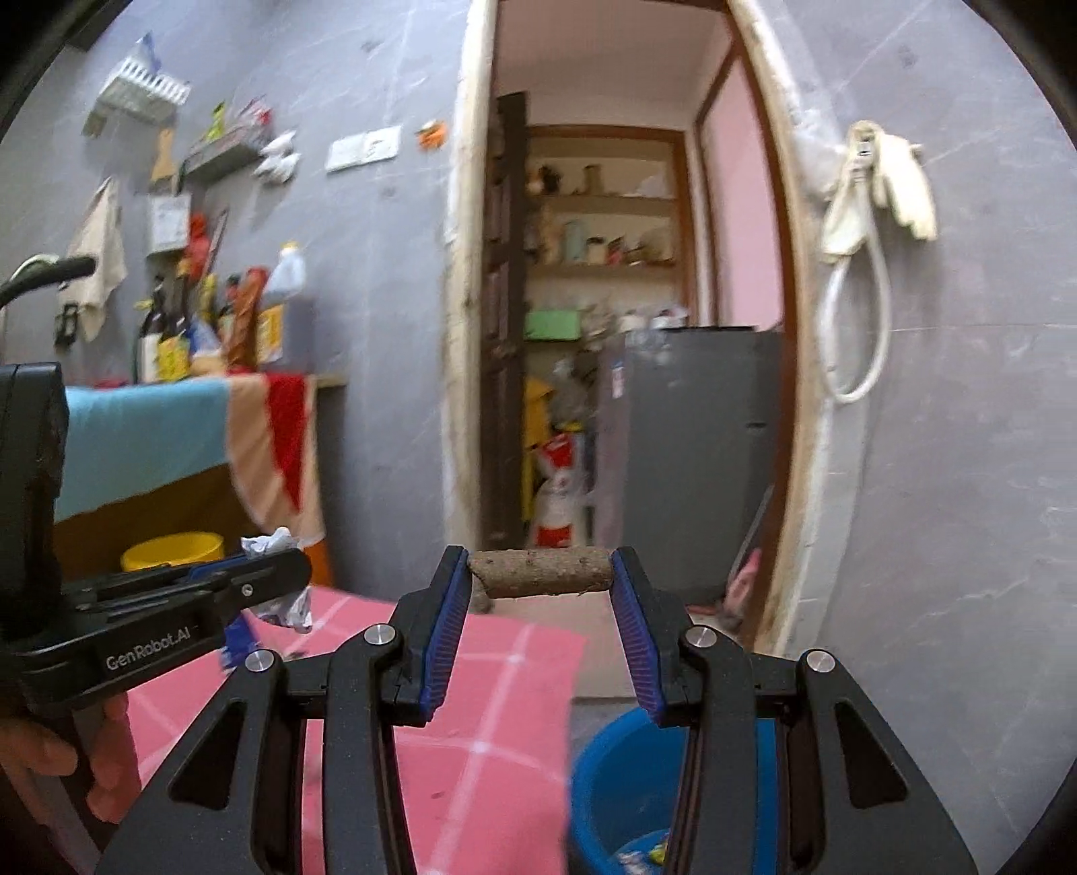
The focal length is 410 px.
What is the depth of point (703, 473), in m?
1.039
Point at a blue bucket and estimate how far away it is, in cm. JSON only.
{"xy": [626, 776], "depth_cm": 32.0}
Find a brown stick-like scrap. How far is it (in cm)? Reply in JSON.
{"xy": [573, 569], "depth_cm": 11.0}
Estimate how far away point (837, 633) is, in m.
0.633
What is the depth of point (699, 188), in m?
1.530
